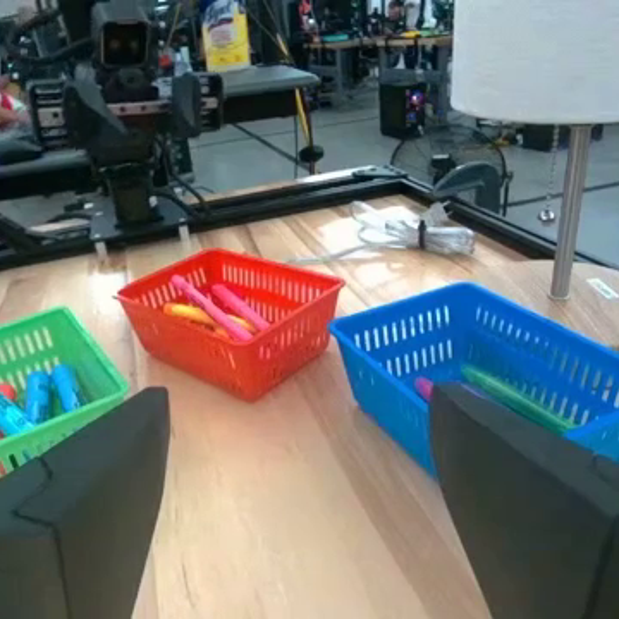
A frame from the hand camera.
Query: Measure the straight-line distance from the blue basket at (454, 327) to the green basket at (45, 341). A rough figure will do. Tell me briefly.
Result: approx 30 centimeters
Query: Does the red basket at (291, 293) fit in 28 centimeters of space side to side? Answer yes or no.
Result: Yes.
Query: Which lies at a shorter distance from the camera: the blue marker at (0, 410) or the red basket at (291, 293)? Tell me briefly.
Result: Closer: the blue marker
